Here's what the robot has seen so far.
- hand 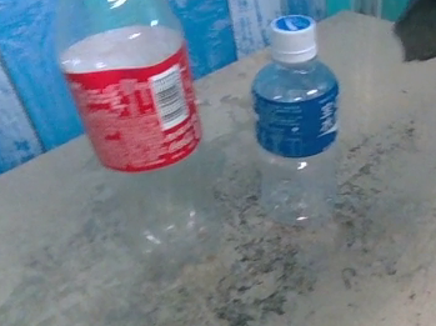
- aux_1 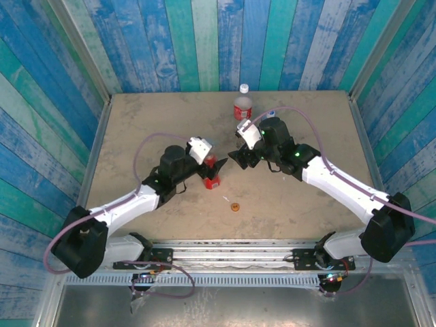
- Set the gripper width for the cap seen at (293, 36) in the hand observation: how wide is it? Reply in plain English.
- Probably around 2.9 centimetres.
